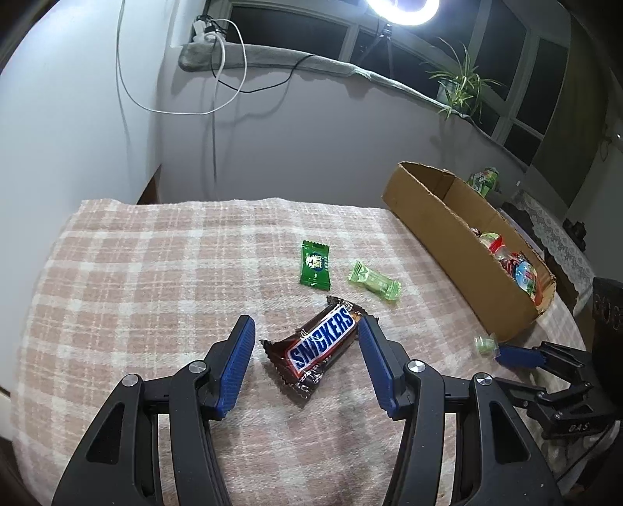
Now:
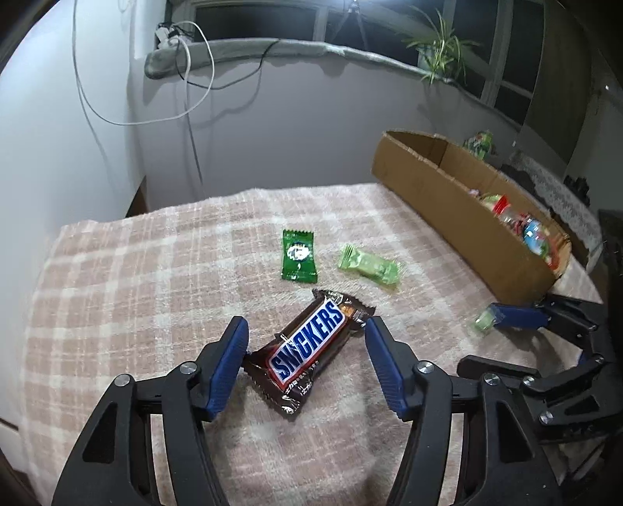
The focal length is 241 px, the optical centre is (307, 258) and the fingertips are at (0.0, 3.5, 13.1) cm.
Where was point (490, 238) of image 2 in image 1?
[484, 272]
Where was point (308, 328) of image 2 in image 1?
[324, 327]
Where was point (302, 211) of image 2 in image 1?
[319, 226]
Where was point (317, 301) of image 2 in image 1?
[331, 306]
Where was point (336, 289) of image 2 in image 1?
[345, 298]
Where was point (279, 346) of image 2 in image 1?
[300, 339]
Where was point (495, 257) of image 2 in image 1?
[486, 289]
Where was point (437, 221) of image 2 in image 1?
[437, 251]
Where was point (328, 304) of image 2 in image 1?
[341, 309]
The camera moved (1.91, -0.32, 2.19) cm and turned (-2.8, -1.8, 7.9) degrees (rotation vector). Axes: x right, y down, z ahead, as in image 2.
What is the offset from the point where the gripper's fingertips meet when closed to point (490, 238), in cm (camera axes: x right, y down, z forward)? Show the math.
Same point in image 1: (484, 272)
Lens distortion: too large to triangulate
Depth ~ 16.2 cm
Right of the camera ~ 15.7 cm
Down from the camera ~ -1.8 cm
Offset = (right, down, depth) - fingertips = (15.7, -1.8, 16.2) - (0.0, 3.5, 13.1) = (15.7, -5.3, 3.1) cm
Between the fingers? no
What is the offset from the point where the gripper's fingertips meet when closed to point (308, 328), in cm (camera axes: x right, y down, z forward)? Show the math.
Same point in image 1: (324, 327)
Lens distortion: small
Corrected for the turn = (324, 327) rotated by (2.8, 1.8, -7.9) degrees = (340, 311)
Parallax in x = 340 - 308 = 32 px
Pixels from centre = 340 - 307 = 33 px
Depth = (focal length * move right - pixels from centre * move ahead) / parallax = (241 * 1.91 - 33 * 2.19) / 32 = (460.31 - 72.27) / 32 = 388.04 / 32 = 12.1 cm
Right of the camera = (x - centre x) * depth / focal length = (308 - 307) * 12.1 / 241 = 0.1 cm
Down from the camera = (y - centre y) * depth / focal length = (328 - 258) * 12.1 / 241 = 3.5 cm
Offset = (right, down, depth) - fingertips = (0.1, 3.5, 12.1) - (0.0, 3.5, 13.1) = (0.1, 0.0, -1.0) cm
Between the fingers? yes
